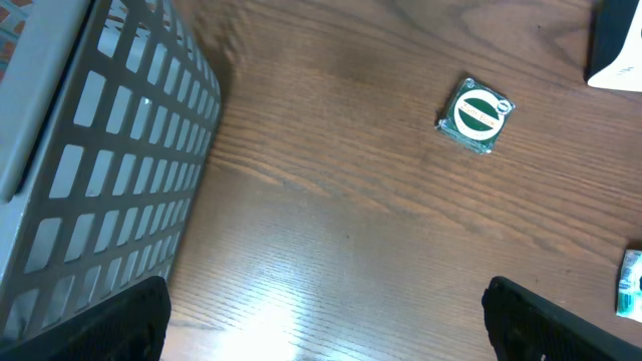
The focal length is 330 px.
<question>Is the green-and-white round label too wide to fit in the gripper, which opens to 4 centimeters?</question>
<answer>Yes.</answer>
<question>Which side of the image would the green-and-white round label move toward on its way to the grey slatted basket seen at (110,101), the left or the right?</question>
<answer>Left.</answer>
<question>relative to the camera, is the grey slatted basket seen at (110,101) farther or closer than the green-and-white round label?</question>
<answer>Closer.</answer>
